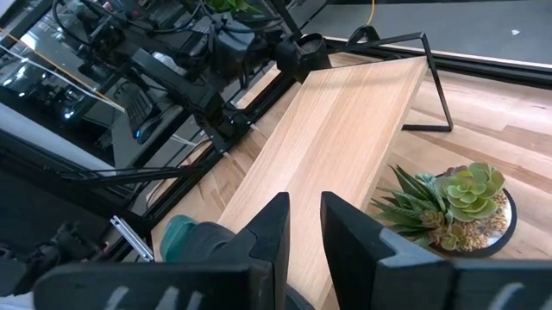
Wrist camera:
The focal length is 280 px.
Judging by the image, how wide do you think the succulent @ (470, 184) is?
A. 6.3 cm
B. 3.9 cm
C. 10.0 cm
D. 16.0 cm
A.
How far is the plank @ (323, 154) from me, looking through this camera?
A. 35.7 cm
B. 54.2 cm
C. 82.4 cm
A.
